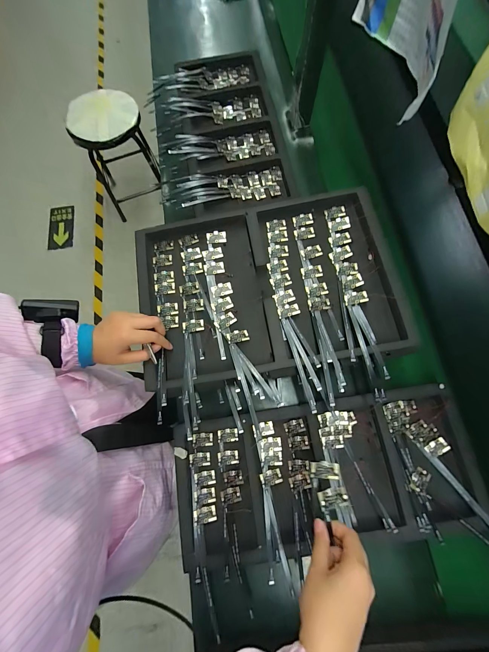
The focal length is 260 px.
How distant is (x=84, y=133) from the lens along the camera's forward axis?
3.703 ft

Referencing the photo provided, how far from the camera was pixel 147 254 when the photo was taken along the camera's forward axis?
515 millimetres

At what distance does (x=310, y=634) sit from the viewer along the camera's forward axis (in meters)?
0.232

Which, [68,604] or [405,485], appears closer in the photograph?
[68,604]

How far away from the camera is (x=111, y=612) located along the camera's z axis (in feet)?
3.588

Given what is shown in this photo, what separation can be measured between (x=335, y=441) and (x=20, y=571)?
424 mm

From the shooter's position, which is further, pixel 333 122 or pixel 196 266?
pixel 333 122

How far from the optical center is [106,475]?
0.319m

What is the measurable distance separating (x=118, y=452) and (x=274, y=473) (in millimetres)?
255

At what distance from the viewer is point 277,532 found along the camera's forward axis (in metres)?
0.419

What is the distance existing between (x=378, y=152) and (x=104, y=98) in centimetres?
116.4

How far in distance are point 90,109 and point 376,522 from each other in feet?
5.416

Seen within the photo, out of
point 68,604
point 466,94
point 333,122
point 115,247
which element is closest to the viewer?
point 68,604

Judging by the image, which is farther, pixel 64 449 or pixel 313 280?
pixel 313 280

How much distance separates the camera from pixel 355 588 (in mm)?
253

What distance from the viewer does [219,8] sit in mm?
919

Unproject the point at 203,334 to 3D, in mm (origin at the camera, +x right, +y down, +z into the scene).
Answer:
(-71, 15, 452)

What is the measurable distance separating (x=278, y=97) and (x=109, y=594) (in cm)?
113.5

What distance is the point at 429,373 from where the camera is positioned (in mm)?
460

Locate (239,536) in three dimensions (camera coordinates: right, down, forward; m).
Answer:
(-0.008, 0.342, 0.424)

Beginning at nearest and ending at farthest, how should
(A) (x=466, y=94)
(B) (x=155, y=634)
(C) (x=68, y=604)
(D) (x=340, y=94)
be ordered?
(C) (x=68, y=604)
(A) (x=466, y=94)
(D) (x=340, y=94)
(B) (x=155, y=634)

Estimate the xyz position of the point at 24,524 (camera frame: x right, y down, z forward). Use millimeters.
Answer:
(-147, 133, 175)

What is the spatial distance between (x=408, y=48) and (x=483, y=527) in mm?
709
